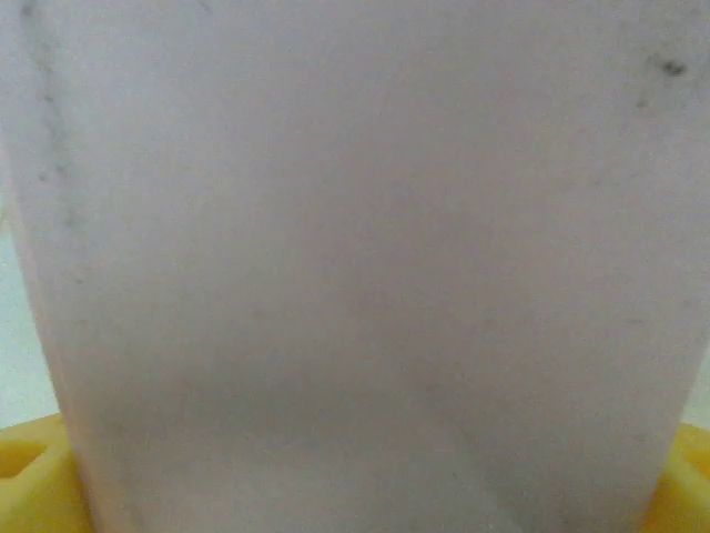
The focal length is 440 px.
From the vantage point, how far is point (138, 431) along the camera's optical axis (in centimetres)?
6.6

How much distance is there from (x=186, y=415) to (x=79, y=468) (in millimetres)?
18

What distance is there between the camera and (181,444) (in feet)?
0.218

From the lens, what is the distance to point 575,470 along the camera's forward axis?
6.5 cm

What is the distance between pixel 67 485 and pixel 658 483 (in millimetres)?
85

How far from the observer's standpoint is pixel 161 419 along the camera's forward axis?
0.215ft

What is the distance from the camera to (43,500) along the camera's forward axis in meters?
0.055

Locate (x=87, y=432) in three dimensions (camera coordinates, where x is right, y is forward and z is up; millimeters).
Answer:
(-41, 67, -26)

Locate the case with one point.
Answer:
(355, 267)

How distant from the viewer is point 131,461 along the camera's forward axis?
2.63 inches

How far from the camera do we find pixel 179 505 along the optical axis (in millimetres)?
69

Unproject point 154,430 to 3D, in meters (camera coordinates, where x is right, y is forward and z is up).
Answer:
(-0.030, 0.066, -0.025)

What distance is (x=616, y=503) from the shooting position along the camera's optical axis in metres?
0.061
